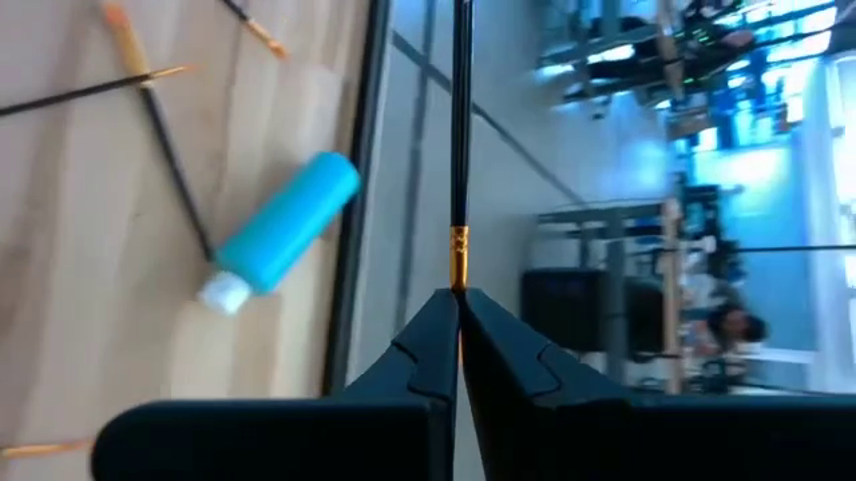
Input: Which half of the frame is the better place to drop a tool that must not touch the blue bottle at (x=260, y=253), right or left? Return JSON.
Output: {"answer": "right"}
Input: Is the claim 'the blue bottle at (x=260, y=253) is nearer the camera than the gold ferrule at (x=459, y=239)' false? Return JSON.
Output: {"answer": "yes"}
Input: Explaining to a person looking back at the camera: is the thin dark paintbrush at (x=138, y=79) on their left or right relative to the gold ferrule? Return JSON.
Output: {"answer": "right"}
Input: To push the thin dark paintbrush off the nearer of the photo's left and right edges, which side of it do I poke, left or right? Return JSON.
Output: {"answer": "right"}
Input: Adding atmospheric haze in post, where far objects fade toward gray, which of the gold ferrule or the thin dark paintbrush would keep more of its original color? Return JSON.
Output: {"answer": "the gold ferrule"}
